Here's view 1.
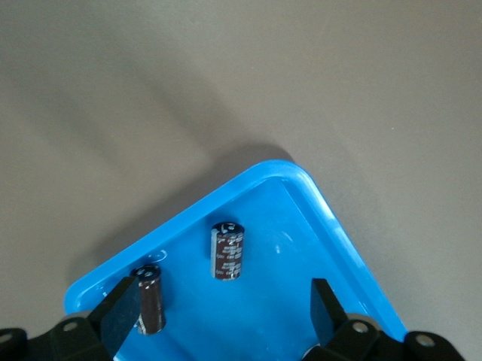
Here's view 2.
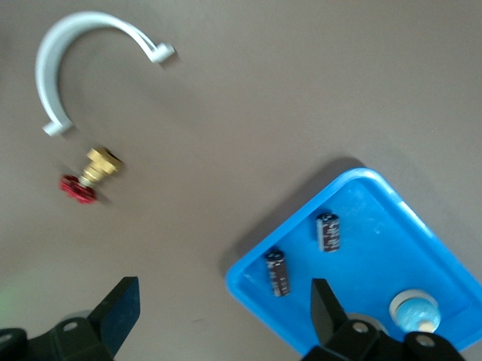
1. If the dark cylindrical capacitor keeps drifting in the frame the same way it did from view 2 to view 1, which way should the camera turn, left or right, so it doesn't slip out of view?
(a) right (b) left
(b)
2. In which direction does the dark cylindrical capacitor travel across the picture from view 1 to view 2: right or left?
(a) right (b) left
(a)
